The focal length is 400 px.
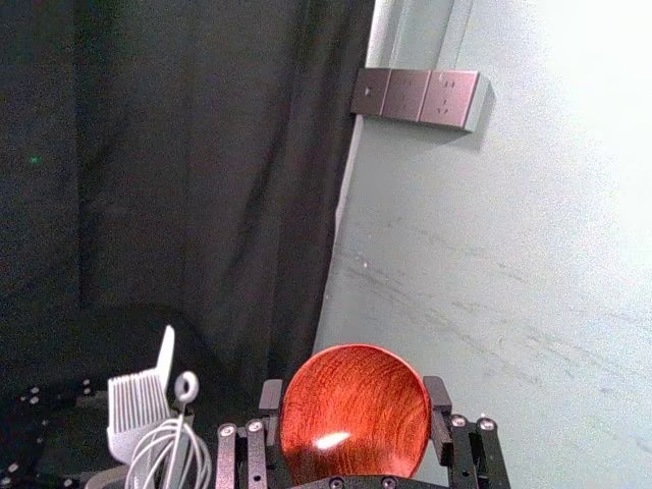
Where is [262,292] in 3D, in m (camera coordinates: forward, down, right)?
(0.915, 0.108, -0.144)

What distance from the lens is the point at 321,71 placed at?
79.0 centimetres

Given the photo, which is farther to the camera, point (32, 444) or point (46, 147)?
point (46, 147)

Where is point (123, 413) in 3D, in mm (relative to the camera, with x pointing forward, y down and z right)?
(237, 100, -120)

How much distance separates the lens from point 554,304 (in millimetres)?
577

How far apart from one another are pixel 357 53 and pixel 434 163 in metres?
0.282

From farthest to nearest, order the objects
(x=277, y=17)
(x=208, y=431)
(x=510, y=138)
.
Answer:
(x=277, y=17)
(x=510, y=138)
(x=208, y=431)

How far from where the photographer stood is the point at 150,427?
242mm

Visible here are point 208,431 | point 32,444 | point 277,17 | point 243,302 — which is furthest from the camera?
point 243,302

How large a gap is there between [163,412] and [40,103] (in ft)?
1.891

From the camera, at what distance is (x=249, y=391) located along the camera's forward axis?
0.976 metres

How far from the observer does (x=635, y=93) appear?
19.73 inches

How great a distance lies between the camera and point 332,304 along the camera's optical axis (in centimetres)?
92.0

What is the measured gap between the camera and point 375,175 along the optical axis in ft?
2.695

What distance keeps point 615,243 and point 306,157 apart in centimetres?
55.3

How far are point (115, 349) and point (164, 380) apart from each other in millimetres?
511

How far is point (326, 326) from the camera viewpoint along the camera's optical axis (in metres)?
0.939

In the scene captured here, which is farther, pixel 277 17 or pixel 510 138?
pixel 277 17

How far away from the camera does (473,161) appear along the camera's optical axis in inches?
26.16

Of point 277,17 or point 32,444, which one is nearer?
point 32,444

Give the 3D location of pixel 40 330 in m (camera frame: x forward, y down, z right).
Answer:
(0.691, 0.148, -0.496)

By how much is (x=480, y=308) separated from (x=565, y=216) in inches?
7.63

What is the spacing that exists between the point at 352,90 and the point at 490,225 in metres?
0.389
